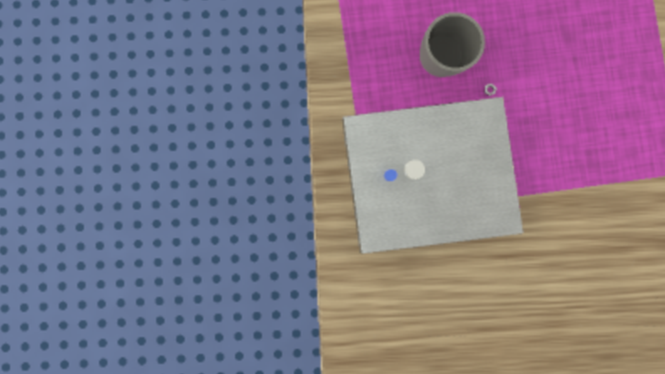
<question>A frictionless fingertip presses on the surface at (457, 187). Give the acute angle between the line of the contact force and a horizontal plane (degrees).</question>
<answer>90 deg</answer>
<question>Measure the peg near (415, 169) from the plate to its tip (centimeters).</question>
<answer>1.0 cm</answer>
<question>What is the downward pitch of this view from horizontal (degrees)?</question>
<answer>85 deg</answer>
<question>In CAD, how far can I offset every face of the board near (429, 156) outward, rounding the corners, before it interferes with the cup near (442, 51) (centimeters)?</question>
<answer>2.4 cm</answer>
